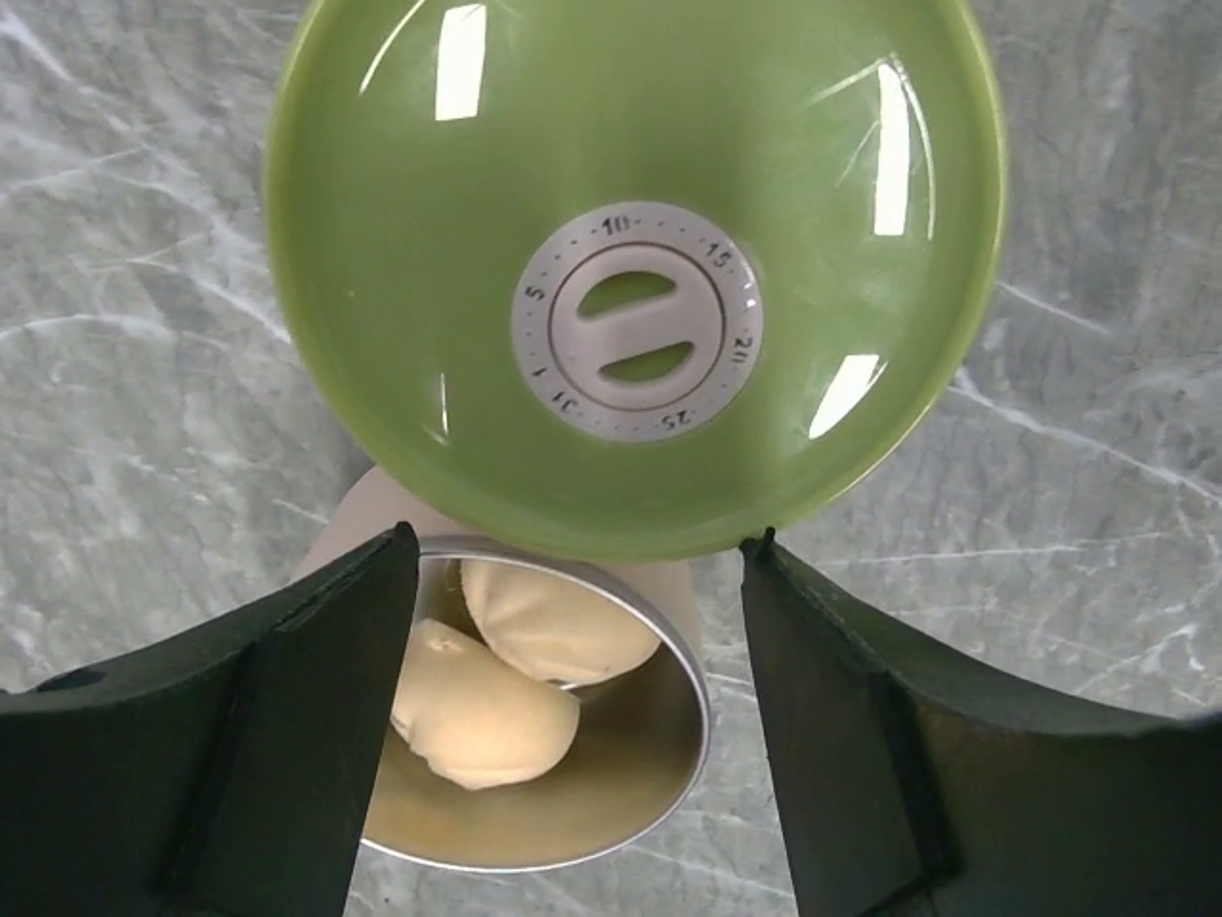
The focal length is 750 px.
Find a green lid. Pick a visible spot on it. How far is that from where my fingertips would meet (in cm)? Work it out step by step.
Where the fingertips would meet: pixel (578, 552), depth ≈ 14.9 cm
Green lid: pixel (634, 268), depth ≈ 12.2 cm
Ahead = object depth - fingertip depth = 12.2 - 14.9 = -2.7 cm
Right of the fingertips ≈ 1.0 cm
Down from the fingertips ≈ -4.9 cm
Distance = √(ahead² + right² + down²) = √((-2.7)² + 1.0² + (-4.9)²) = 5.7 cm
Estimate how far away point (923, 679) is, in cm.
8.0
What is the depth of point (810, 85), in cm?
10.7
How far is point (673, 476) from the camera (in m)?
0.141
